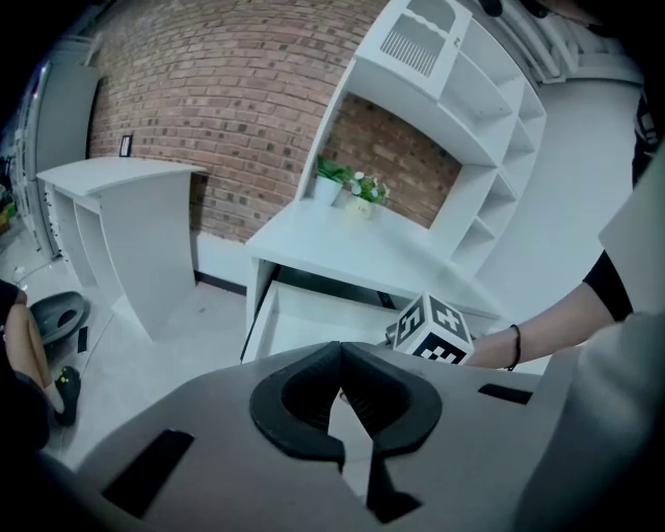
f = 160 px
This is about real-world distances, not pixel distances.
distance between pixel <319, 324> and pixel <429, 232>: 78.1 centimetres
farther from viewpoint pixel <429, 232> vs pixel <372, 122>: pixel <429, 232>
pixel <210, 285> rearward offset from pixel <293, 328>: 60.7 centimetres
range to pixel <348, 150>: 64.4 centimetres
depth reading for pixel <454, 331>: 11.9 centimetres
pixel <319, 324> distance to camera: 36.0 centimetres
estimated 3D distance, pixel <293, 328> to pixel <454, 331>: 29.9 centimetres
